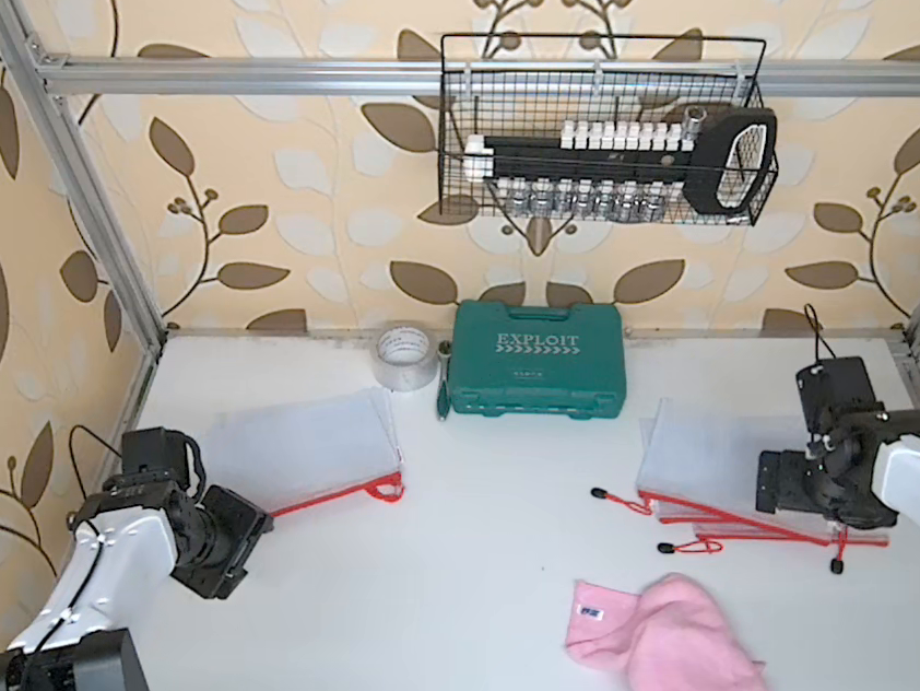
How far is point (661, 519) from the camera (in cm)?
101.8
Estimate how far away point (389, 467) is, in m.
1.059
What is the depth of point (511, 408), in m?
1.107
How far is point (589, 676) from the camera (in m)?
0.899
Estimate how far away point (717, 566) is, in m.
0.990
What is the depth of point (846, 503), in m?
0.791
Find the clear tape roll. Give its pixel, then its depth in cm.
(405, 358), 119.2 cm
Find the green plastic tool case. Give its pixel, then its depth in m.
(566, 361), 1.149 m
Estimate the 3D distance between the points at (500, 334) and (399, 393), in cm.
17.0
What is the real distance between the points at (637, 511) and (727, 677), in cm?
24.5
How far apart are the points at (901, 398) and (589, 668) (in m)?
0.627
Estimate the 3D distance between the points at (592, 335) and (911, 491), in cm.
64.3
